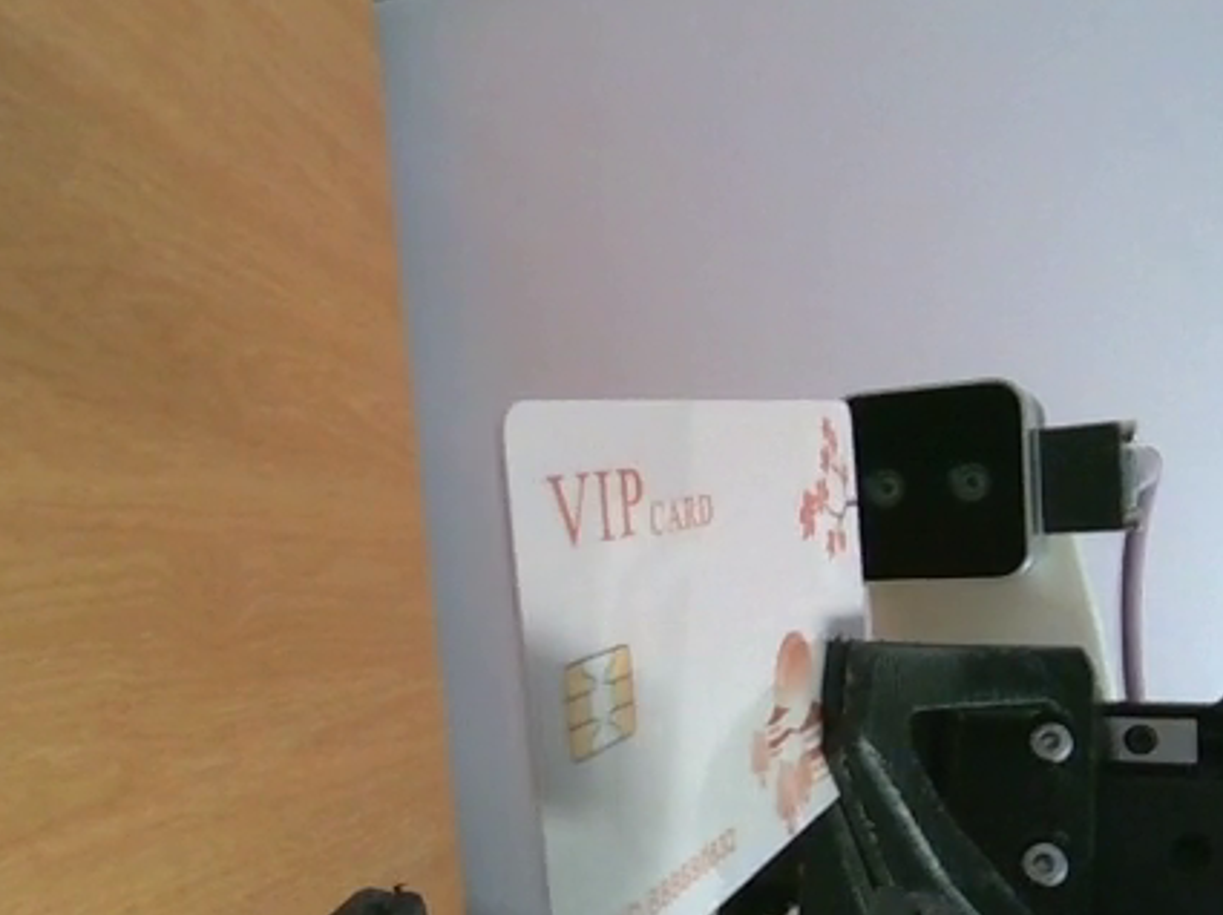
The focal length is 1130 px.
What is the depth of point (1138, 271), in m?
0.703
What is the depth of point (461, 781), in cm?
76.9
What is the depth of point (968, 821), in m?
0.191
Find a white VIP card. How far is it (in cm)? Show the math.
Location: (686, 542)
Opposite edges: (674, 402), (716, 907)
Span in the image = √((716 - 674)² + (907 - 402)²) = 507 px
Actual span ≈ 5.3 cm
Depth = focal length · actual span / span in the image = 1130 · 5.3 / 507 = 11.8 cm
